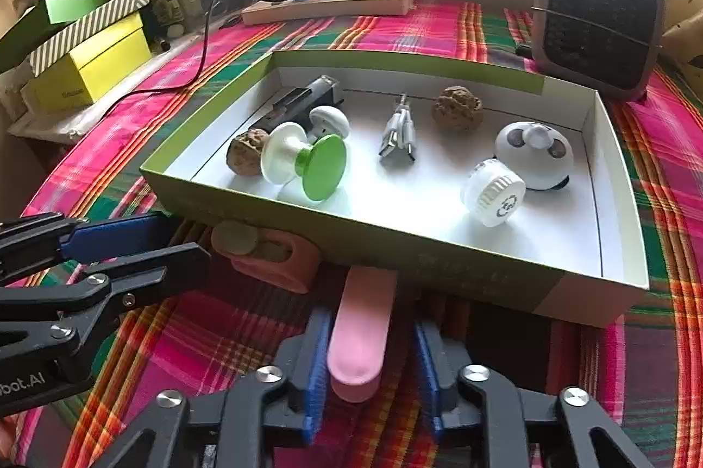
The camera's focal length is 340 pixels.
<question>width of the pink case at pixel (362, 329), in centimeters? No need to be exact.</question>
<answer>approximately 2 cm</answer>
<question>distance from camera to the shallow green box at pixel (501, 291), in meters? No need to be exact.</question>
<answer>approximately 0.12 m</answer>
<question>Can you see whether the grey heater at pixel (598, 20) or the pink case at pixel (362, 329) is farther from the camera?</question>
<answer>the grey heater</answer>
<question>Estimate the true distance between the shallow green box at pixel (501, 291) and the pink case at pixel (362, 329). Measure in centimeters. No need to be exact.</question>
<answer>approximately 5 cm</answer>
